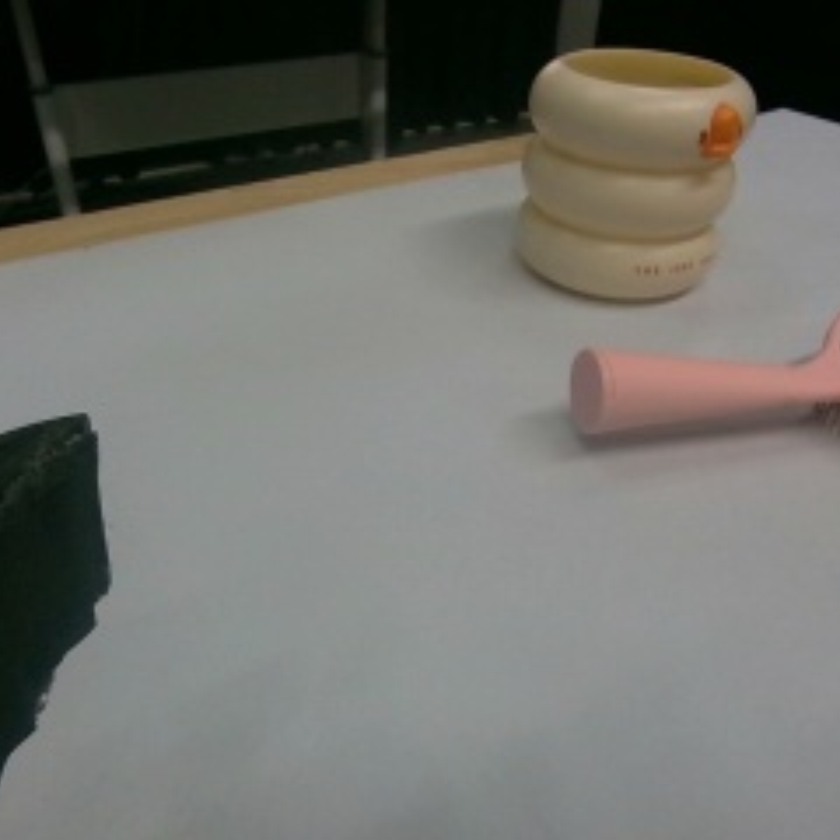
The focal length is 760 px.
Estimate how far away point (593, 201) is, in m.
0.35
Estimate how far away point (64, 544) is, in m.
0.08
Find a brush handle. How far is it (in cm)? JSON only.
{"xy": [635, 393], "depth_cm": 26.4}
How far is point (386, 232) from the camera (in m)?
0.44
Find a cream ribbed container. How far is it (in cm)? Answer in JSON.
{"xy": [638, 113], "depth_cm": 32.0}
